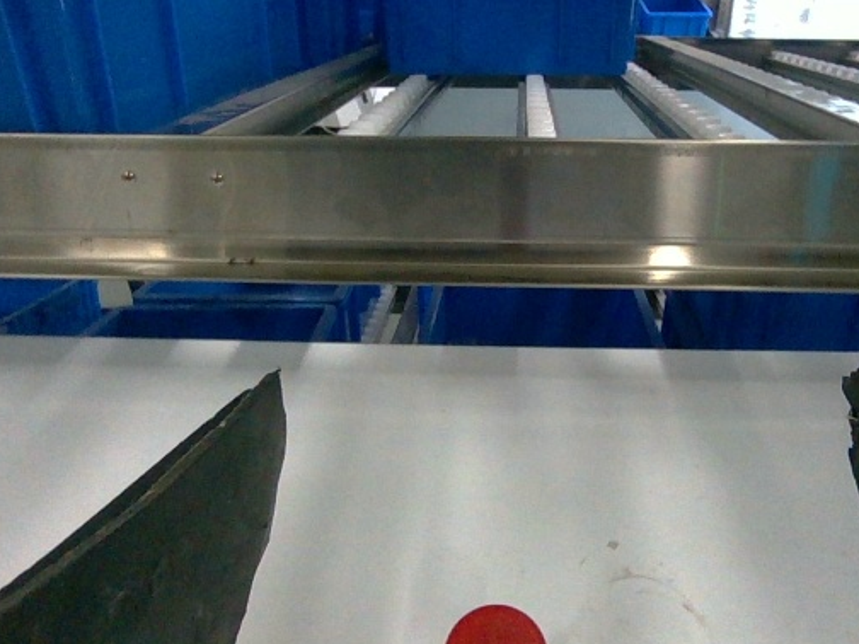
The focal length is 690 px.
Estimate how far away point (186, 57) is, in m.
0.551
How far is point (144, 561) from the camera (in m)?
0.068
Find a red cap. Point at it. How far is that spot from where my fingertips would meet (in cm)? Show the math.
Where the fingertips would meet: at (560, 414), depth ≈ 10.0 cm
Red cap: at (495, 629), depth ≈ 22.9 cm
Forward = object depth - fingertip depth = 22.9 - 10.0 = 12.9 cm
Right of the fingertips ≈ -1.1 cm
Down from the fingertips ≈ 10.2 cm
Total distance = √(forward² + right² + down²) = √(12.9² + (-1.1)² + 10.2²) = 16.5 cm
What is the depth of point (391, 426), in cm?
45.1
